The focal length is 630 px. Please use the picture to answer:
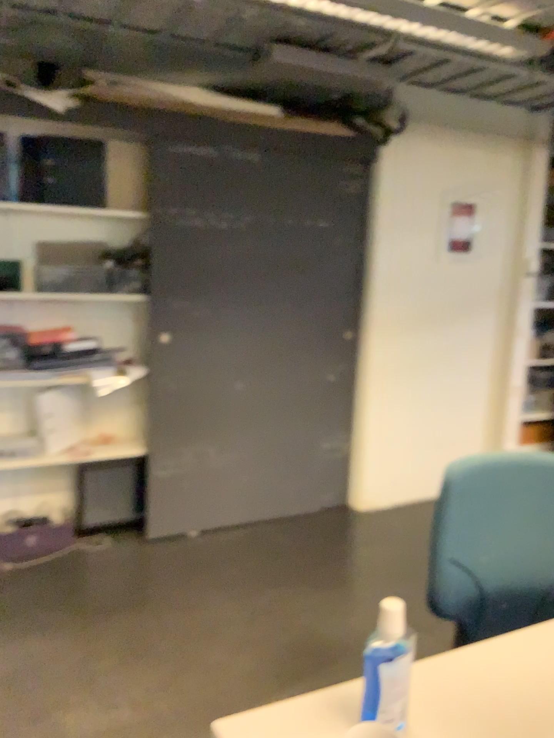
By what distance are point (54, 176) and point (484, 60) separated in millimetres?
1916

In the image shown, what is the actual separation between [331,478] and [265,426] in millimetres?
598

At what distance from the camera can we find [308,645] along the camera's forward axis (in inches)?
94.5

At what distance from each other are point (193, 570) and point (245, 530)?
54 centimetres

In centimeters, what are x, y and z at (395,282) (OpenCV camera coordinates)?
(68, -49, 365)

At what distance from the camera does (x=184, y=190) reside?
305 centimetres

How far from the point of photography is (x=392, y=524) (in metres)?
3.67

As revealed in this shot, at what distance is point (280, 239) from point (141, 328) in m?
0.88

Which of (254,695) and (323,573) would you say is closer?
(254,695)

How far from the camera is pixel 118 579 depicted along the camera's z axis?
284 cm

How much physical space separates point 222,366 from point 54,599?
1.34 meters

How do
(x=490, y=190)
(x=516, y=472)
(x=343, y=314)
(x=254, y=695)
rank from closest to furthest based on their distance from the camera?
(x=516, y=472) → (x=254, y=695) → (x=343, y=314) → (x=490, y=190)

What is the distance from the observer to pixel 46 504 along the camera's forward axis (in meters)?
3.29

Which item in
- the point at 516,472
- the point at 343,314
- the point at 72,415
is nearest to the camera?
the point at 516,472

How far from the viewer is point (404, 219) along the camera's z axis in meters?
3.61

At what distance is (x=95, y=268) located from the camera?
310cm

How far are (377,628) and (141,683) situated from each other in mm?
1346

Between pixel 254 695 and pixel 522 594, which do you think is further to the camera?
pixel 254 695

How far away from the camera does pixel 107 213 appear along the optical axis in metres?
3.08

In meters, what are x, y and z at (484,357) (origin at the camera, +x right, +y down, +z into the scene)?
(1.34, -0.06, 4.07)

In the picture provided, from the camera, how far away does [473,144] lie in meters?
3.74

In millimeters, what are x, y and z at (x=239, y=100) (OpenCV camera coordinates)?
(-174, -1195, 2820)

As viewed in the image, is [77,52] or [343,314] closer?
[77,52]
